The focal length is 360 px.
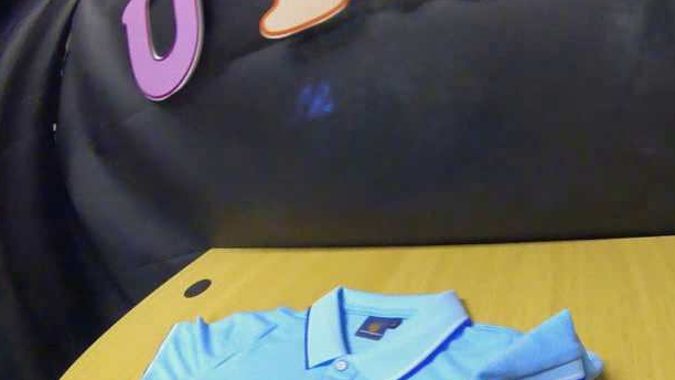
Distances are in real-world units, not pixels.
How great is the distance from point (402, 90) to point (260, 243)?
1.227 feet

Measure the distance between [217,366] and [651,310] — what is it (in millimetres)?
428

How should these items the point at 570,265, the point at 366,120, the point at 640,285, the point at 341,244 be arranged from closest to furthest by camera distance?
the point at 640,285, the point at 570,265, the point at 366,120, the point at 341,244

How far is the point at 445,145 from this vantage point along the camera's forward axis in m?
0.366

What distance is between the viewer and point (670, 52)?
20.0 cm

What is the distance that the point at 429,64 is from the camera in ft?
1.109

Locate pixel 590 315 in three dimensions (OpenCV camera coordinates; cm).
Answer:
(20.2, 11.7, 21.6)

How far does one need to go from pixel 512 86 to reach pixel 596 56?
0.092 m

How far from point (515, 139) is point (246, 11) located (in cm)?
39.3

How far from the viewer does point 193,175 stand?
55.7cm

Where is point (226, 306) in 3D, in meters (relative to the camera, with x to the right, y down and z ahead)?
(-0.171, 0.174, 0.467)

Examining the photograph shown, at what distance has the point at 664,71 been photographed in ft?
0.693

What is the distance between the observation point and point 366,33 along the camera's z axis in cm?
35.6

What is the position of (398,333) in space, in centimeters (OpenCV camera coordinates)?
(4.8, 14.2, 28.5)

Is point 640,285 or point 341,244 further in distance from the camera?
point 341,244

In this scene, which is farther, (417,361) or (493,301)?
(493,301)

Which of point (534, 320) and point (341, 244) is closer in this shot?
point (534, 320)

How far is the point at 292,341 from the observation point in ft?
1.077

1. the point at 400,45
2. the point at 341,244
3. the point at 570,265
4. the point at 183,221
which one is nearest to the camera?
the point at 570,265

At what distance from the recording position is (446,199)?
0.393m

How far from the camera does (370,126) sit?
1.314ft

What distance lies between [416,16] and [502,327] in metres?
0.353

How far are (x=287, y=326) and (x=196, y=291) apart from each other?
269 millimetres
